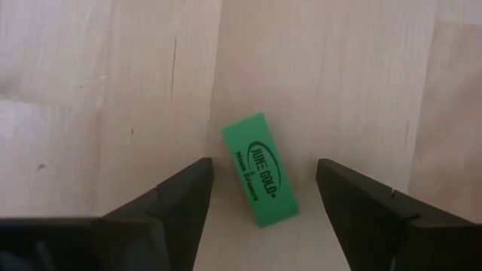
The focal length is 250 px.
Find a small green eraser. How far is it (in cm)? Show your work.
Pixel: (253, 150)
Edge pixels: (242, 121), (279, 220)
Apparent span = sqrt((279 - 242)**2 + (220 - 121)**2) = 106 px
True span ~ 3.8 cm
Distance = focal length * true span / apparent span = 250 * 3.8 / 106 = 9.0 cm
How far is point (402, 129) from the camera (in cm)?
9.0
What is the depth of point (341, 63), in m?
0.089
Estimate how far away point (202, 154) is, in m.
0.092
